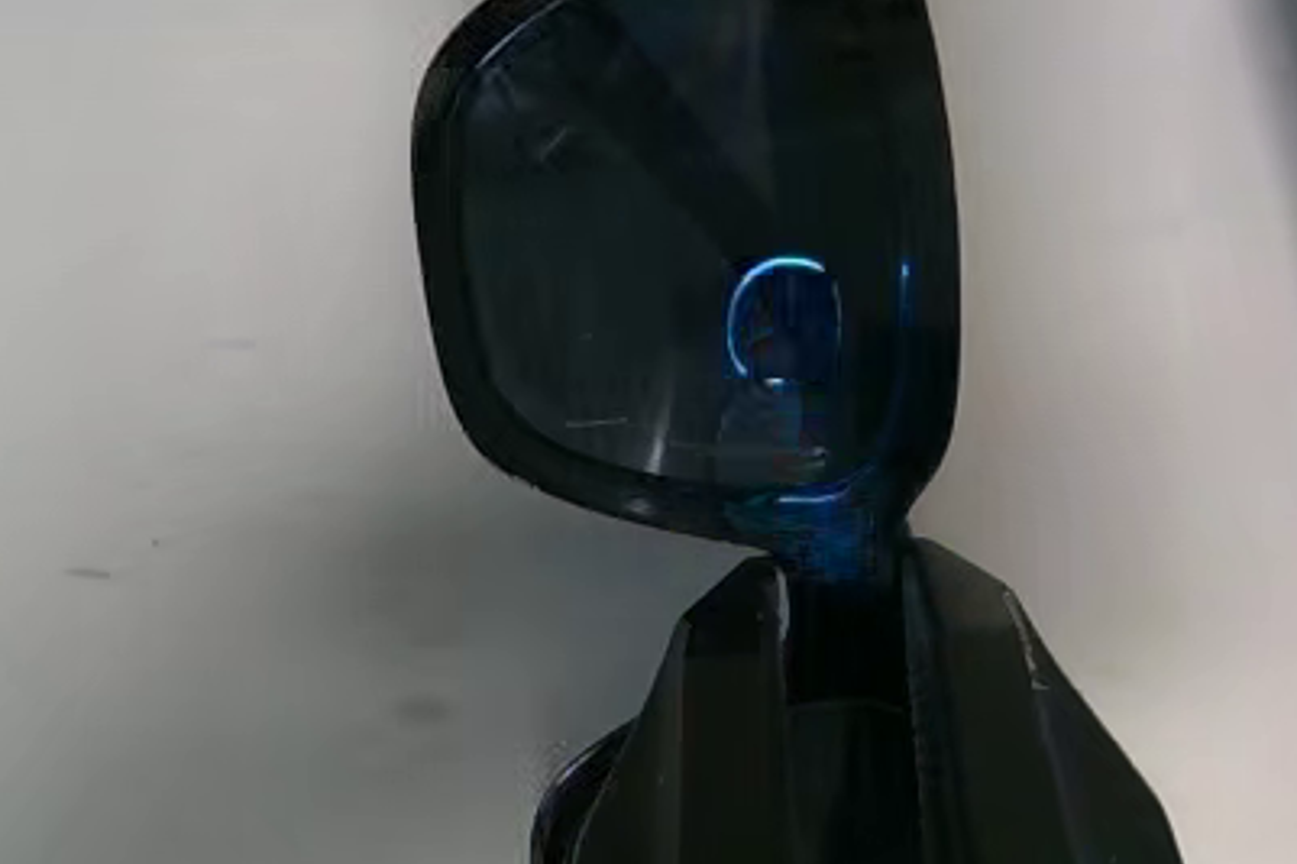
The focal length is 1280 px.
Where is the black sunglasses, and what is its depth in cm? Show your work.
Pixel: (693, 208)
Edges: (423, 255), (953, 166)
Apparent size = √((953 - 423)² + (255 - 166)²) = 537 px
Physical size ≈ 5.3 cm
Distance from the camera = focal length · physical size / apparent size = 1280 · 5.3 / 537 = 12.6 cm
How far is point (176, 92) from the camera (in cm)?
14.4
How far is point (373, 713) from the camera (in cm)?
14.6
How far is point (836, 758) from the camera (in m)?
0.119
